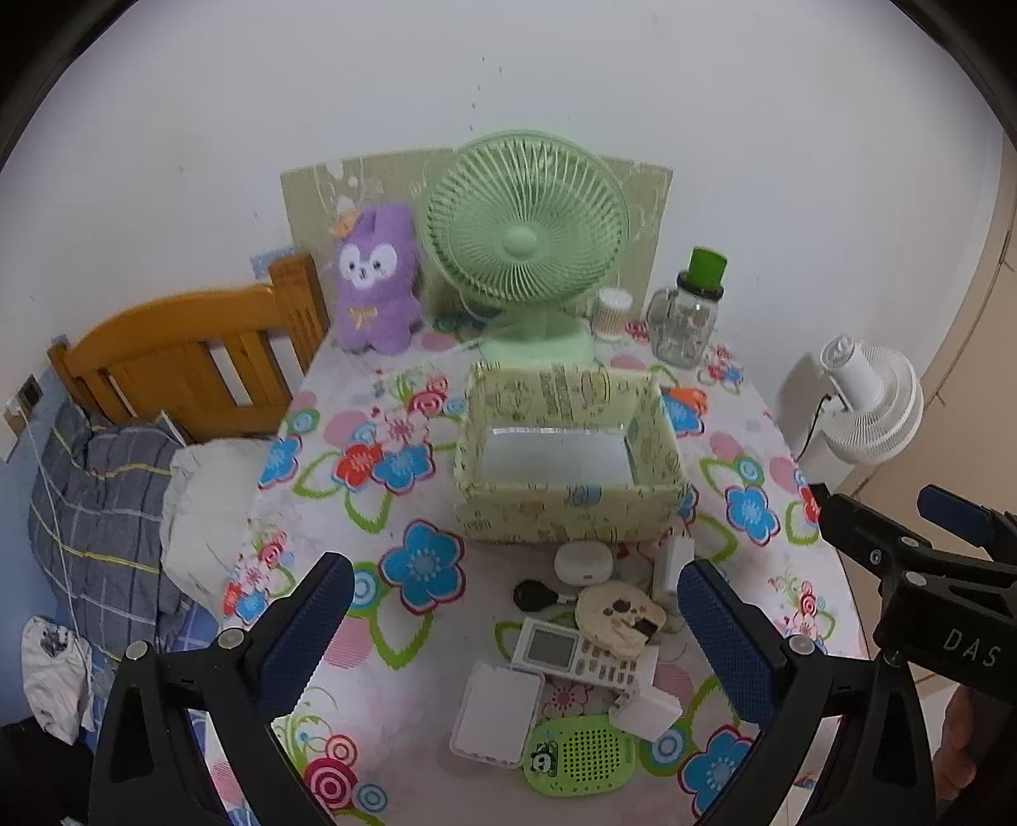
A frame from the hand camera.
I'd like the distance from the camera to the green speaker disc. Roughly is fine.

Roughly 24 centimetres from the viewpoint.

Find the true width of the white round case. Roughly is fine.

Something like 5 centimetres.

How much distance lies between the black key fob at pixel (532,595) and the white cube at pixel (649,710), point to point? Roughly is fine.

That's roughly 15 centimetres.

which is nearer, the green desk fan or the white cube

The white cube, by the look of it.

